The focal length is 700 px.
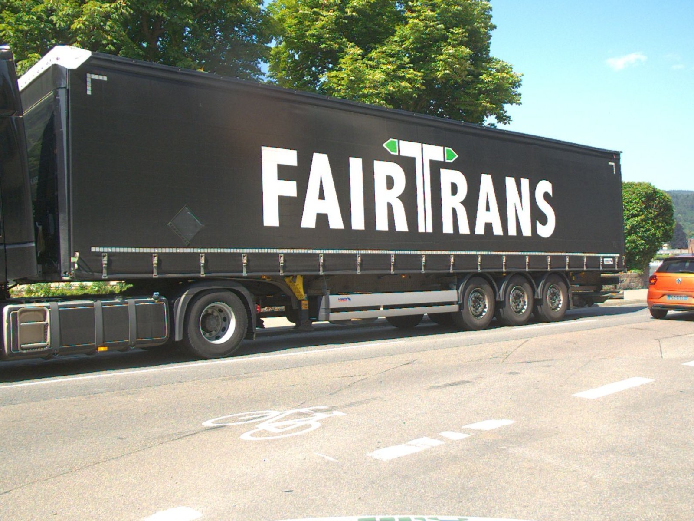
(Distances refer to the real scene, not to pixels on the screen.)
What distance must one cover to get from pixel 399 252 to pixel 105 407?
21.9 feet

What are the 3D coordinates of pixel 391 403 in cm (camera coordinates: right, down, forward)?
(46, 139, 717)

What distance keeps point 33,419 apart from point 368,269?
662cm

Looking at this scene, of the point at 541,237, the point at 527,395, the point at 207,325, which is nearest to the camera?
the point at 527,395

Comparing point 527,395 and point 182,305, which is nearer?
point 527,395

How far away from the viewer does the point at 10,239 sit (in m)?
8.72

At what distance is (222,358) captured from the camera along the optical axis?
10.5 meters

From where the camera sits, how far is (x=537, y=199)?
50.4 feet

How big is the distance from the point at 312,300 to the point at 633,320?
7624 millimetres

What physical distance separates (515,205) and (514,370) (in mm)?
6594

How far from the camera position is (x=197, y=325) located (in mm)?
10215

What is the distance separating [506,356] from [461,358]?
0.77 metres

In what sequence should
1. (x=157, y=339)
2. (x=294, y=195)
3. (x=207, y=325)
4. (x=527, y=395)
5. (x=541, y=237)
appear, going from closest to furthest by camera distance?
(x=527, y=395) → (x=157, y=339) → (x=207, y=325) → (x=294, y=195) → (x=541, y=237)

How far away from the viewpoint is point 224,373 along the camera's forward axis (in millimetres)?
9001

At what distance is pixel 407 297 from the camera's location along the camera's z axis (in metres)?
12.9

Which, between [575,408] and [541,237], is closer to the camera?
[575,408]

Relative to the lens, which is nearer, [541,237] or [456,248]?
[456,248]

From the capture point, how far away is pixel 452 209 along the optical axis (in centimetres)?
1358

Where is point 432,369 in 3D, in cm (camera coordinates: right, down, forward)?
(114, 138, 926)

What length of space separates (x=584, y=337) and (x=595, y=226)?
538cm

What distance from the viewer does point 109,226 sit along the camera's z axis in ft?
31.1

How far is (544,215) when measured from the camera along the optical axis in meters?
15.4

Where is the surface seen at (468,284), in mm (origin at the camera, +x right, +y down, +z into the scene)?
(2416, 456, 13877)
